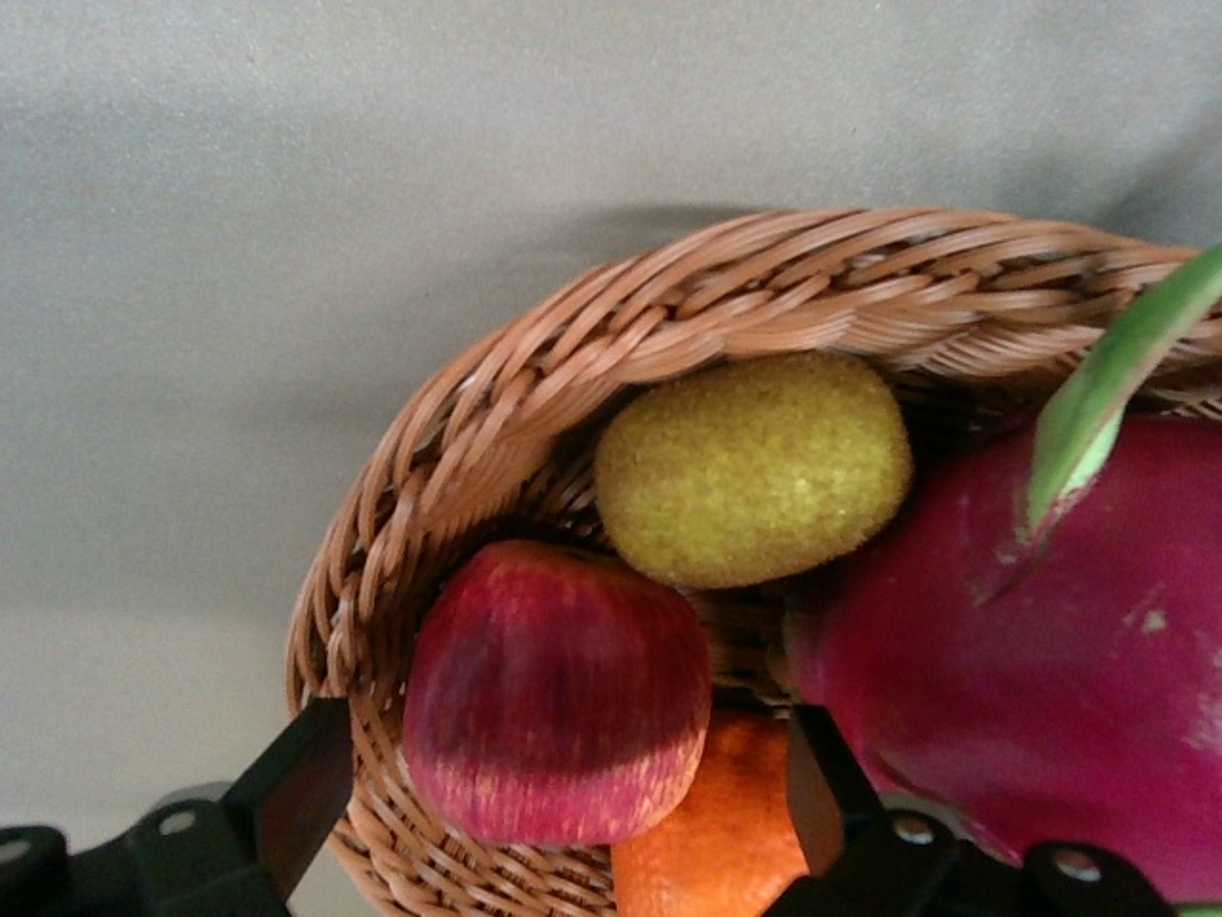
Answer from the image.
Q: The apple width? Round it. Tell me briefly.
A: It measures about 7 cm.
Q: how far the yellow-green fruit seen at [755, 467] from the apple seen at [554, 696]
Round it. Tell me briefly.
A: Estimated: 6 cm.
